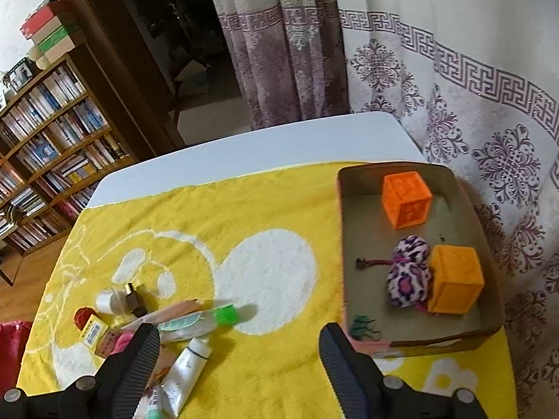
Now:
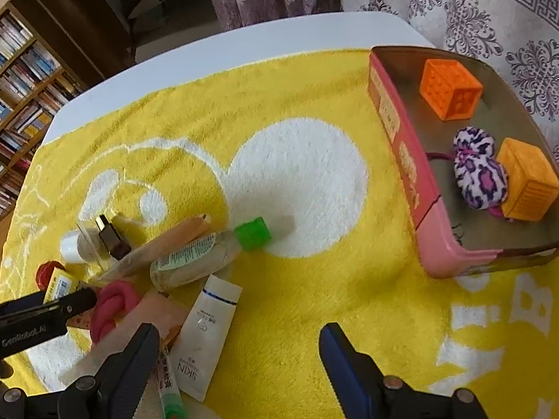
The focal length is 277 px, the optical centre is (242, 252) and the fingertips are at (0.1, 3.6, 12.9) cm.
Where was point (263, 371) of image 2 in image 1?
[217, 404]
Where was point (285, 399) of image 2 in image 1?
out of view
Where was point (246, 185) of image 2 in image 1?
[229, 279]
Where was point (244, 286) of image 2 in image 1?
[214, 348]
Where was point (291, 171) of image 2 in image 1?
[262, 272]
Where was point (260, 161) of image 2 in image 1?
[242, 262]
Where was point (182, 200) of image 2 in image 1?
[186, 284]
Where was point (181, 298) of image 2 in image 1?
[173, 349]
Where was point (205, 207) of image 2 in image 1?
[200, 292]
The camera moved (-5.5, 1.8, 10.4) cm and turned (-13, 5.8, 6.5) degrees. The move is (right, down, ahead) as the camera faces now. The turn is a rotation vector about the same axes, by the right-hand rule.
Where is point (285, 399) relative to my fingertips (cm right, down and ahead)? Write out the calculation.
Same point in image 1: out of view, so can't triangulate
Depth ≈ 17.4 cm
Right of the camera ≈ 3.0 cm
Down from the camera ≈ 10.3 cm
Offset = (right, down, depth) − fingertips = (3.0, 10.3, 17.4) − (0.1, 3.6, 12.9) = (2.9, 6.7, 4.5) cm
Between the fingers? no
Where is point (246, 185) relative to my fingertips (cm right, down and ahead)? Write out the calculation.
Same point in image 1: (229, 279)
Lens distortion: small
Corrected for the turn = (229, 279) rotated by (13, -5.8, -6.5) degrees = (200, 219)
Disparity in x = 200 − 246 = -46 px
Pixels from centre = 200 − 242 = -42 px
Depth = (focal length × move right − pixels from centre × move ahead) / disparity = (277 × (-5.5) − (-42) × 10.4) / (-46) = (-1523.5 − (-436.8)) / (-46) = -1086.7 / (-46) = 23.6 cm
Right of the camera ≈ 0.3 cm
Down from the camera ≈ -5.9 cm
Offset = (right, down, depth) − fingertips = (0.3, -5.9, 23.6) − (0.1, 3.6, 12.9) = (0.2, -9.5, 10.7) cm
Between the fingers? no
